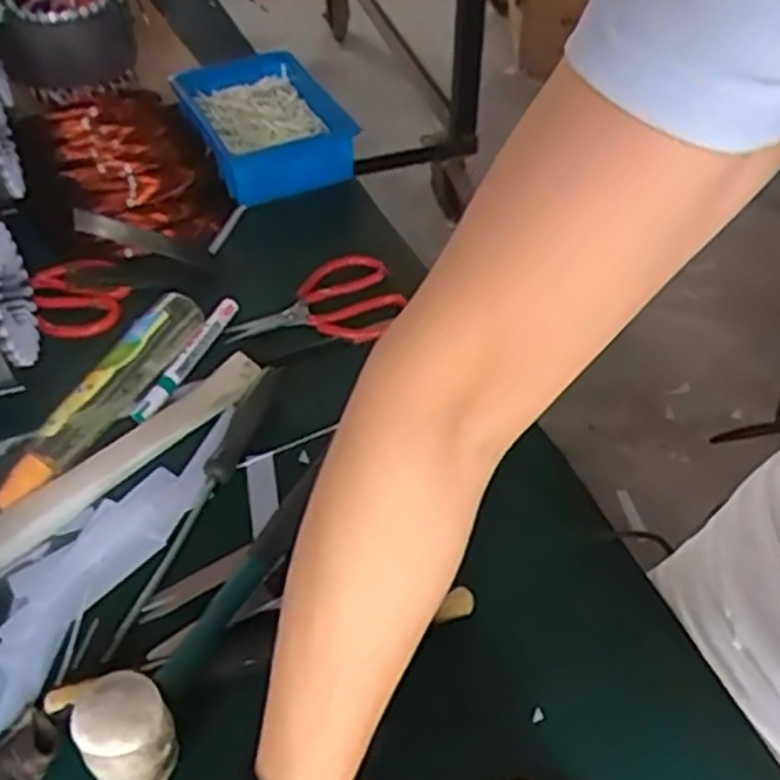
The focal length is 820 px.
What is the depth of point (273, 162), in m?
0.89
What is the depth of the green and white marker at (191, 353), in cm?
68.0
